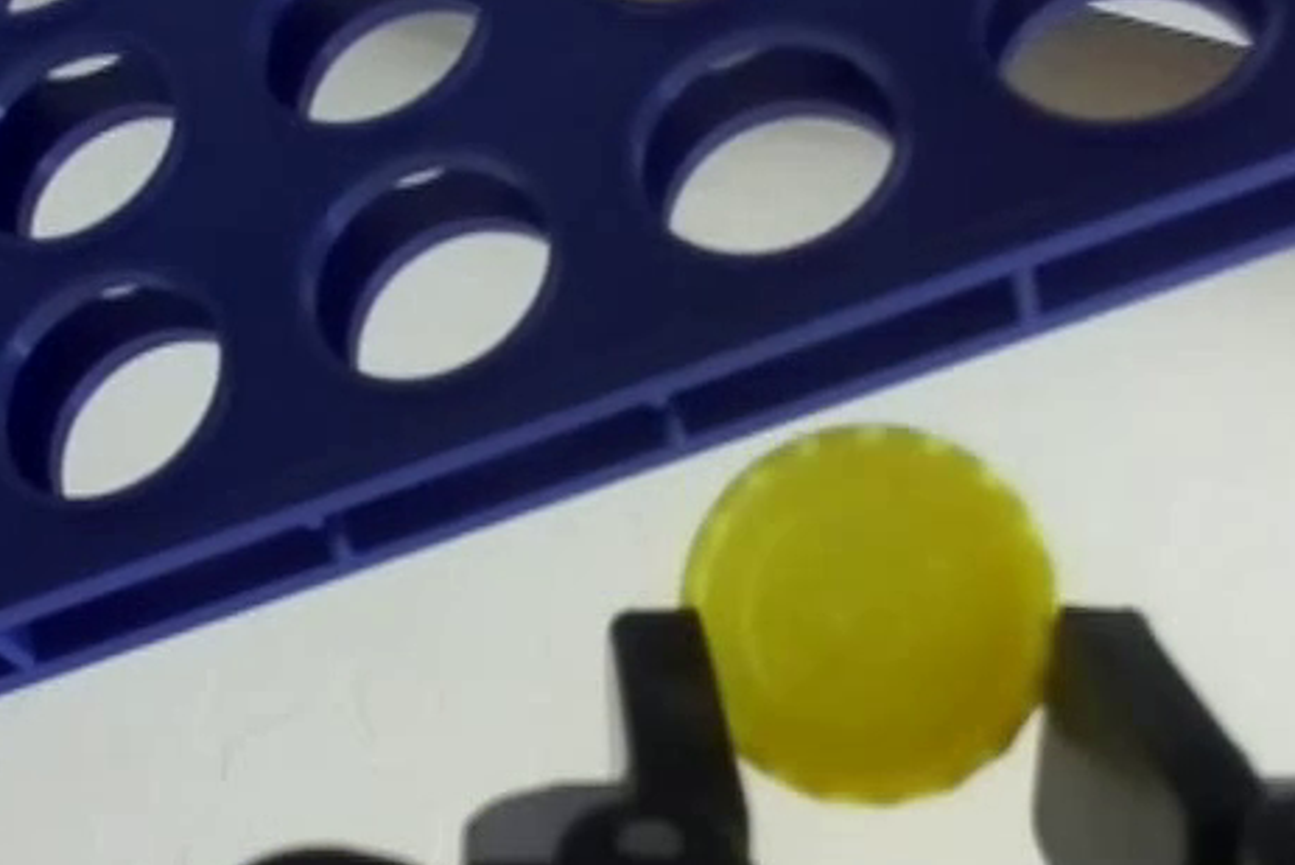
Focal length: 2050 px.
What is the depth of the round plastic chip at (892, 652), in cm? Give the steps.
Real span ≈ 3.0 cm
Endpoints: (816, 436), (941, 790)
Span in the image = √((941 − 816)² + (790 − 436)²) = 375 px
Depth = focal length × real span / span in the image = 2050 × 3.0 / 375 = 16.4 cm
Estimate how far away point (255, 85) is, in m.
0.215
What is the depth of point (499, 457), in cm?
19.5
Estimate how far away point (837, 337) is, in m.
0.189
